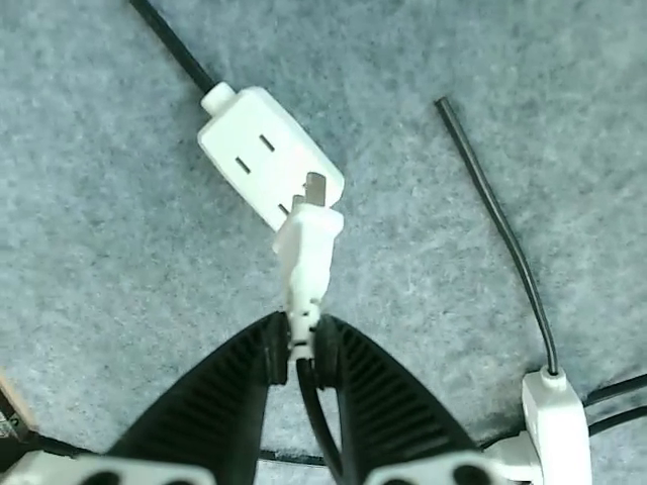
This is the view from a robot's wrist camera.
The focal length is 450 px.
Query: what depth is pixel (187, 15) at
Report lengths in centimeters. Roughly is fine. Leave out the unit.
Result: 15
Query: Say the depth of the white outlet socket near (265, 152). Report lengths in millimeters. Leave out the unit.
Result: 153
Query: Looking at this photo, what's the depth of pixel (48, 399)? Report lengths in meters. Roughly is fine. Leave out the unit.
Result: 0.23
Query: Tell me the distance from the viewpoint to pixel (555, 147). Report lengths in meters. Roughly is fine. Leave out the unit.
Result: 0.17
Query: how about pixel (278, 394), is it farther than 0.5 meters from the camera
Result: no
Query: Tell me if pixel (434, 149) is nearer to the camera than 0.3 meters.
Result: yes
